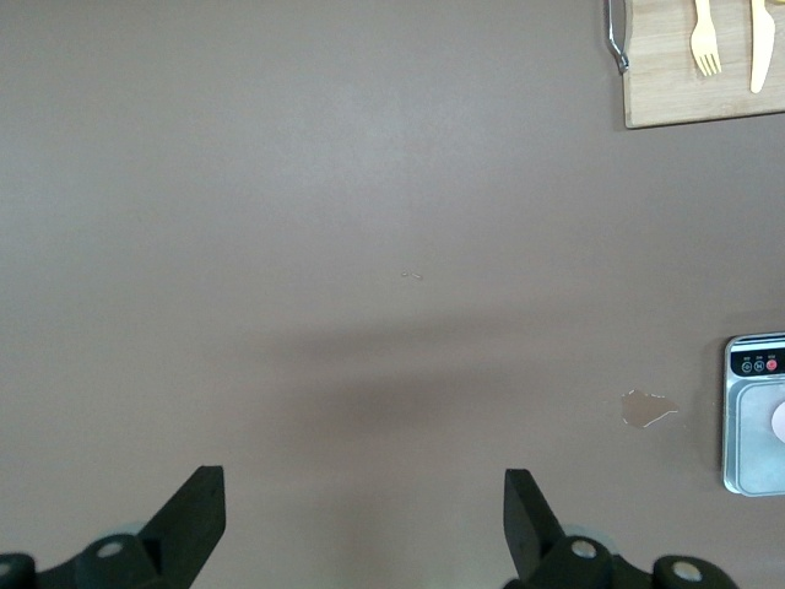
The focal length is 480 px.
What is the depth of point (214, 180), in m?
0.548
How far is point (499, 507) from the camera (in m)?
0.615
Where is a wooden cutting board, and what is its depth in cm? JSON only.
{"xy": [666, 88], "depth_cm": 52.5}
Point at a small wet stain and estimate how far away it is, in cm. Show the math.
Location: (642, 410)
Edge pixels: (644, 427), (652, 395)
Span in the image = sqrt((652 - 644)^2 + (427 - 395)^2) = 33 px
Real span ≈ 4.2 cm
Distance = focal length * real span / span in the image = 480 * 4.2 / 33 = 61.1 cm
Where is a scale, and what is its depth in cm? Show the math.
Location: (753, 441)
Edge pixels: (754, 335), (754, 496)
Span in the image = 496 - 335 = 161 px
Real span ≈ 19.7 cm
Distance = focal length * real span / span in the image = 480 * 19.7 / 161 = 58.7 cm
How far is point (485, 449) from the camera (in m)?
0.602
